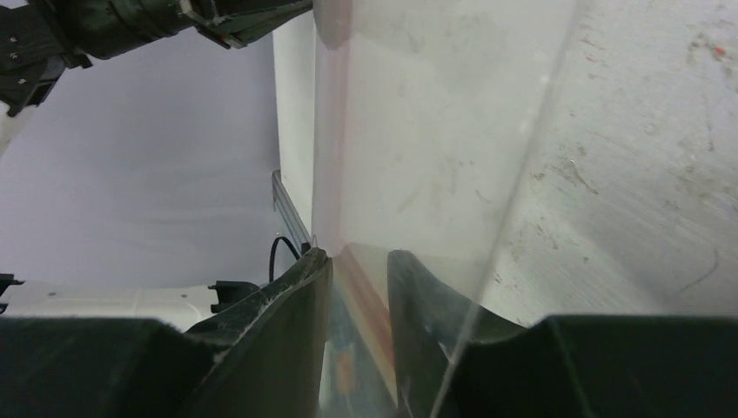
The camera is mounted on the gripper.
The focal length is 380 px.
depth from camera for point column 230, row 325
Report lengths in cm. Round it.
7cm.

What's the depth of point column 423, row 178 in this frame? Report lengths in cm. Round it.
25cm.

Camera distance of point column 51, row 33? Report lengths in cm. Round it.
28cm.

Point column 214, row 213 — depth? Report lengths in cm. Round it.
70cm.

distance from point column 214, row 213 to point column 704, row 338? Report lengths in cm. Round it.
73cm.

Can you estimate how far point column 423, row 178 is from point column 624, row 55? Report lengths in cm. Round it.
14cm.

